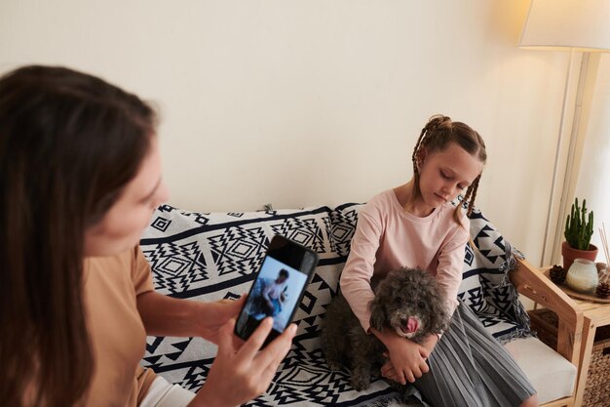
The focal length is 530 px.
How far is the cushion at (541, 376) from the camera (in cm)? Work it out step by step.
Edge pixels: (528, 337), (565, 398)
Physical span ≈ 22.3 cm
Span in pixels = √((565 − 528)² + (398 − 337)²) = 71 px
Distance = focal length × physical span ÷ span in pixels = 530 × 22.3 ÷ 71 = 166.5 cm
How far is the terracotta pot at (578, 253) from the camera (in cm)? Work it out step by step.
Edge pixels: (561, 253), (597, 253)
Physical span ≈ 14.4 cm
Span in pixels = 597 − 561 = 36 px
Distance = focal length × physical span ÷ span in pixels = 530 × 14.4 ÷ 36 = 212.0 cm
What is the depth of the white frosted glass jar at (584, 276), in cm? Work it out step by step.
Edge pixels: (582, 258), (582, 292)
Physical span ≈ 12.7 cm
Span in pixels = 292 − 258 = 34 px
Distance = focal length × physical span ÷ span in pixels = 530 × 12.7 ÷ 34 = 198.0 cm
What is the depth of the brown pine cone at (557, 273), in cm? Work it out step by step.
Edge pixels: (558, 265), (558, 284)
Physical span ≈ 7.6 cm
Span in pixels = 284 − 265 = 19 px
Distance = focal length × physical span ÷ span in pixels = 530 × 7.6 ÷ 19 = 212.0 cm
